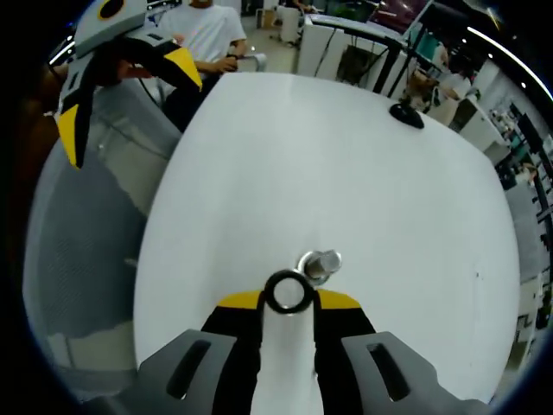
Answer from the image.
How far into the scene is the surface at (392, 243), counting from the camera? Round it. Answer: 8 in
Find a washer. Give the pixel, then the depth in inches. Answer: (287, 293), 7 in
Can you tell how far the surface at (411, 271) is from the camera? Round it. Answer: 8 in
Where in the image do you see a bolt, and how far from the camera (in inches)? Answer: (320, 264), 5 in
